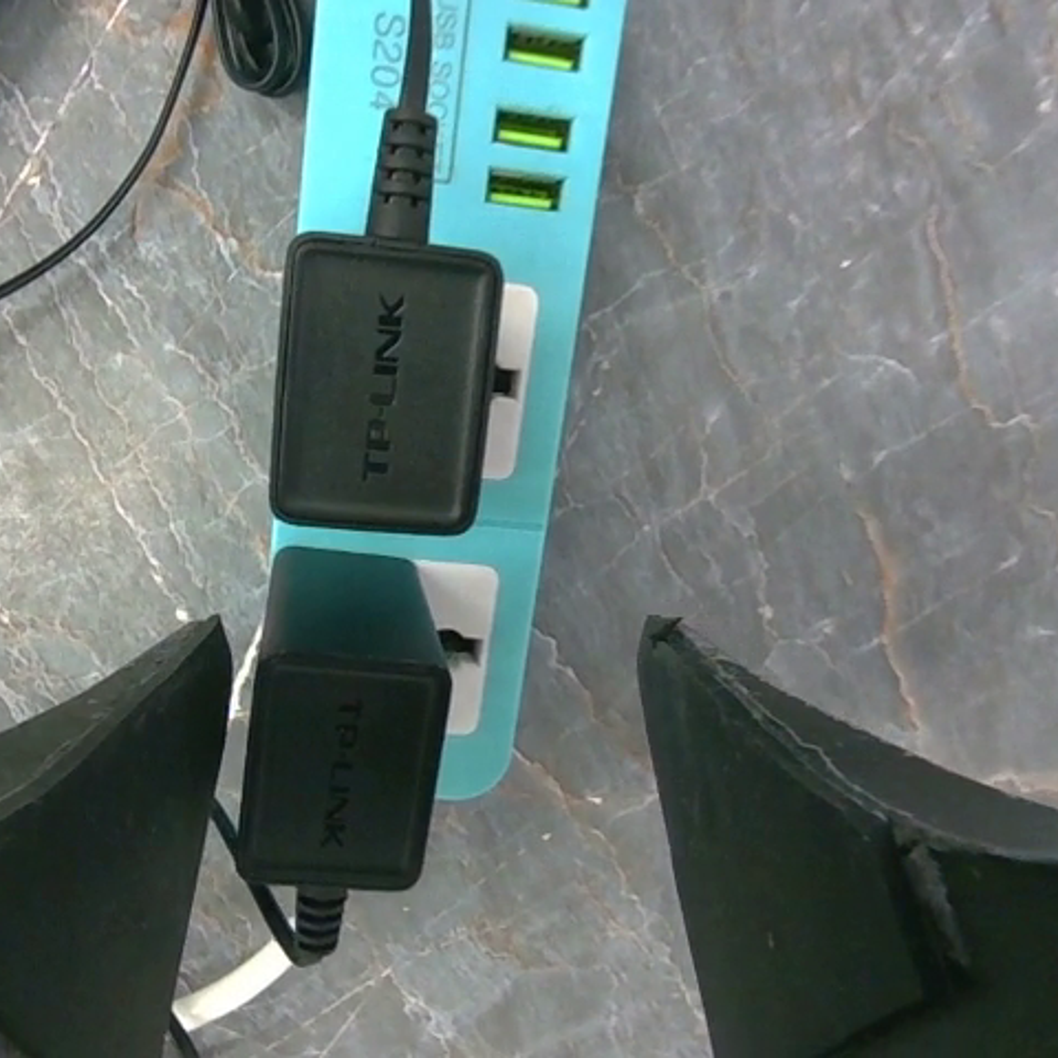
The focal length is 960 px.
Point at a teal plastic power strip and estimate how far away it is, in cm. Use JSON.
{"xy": [521, 87], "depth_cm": 15.1}
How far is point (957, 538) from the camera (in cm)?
21.6
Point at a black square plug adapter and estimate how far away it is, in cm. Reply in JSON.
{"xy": [391, 303], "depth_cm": 11.1}
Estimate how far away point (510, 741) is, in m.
0.182
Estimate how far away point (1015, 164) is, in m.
0.195
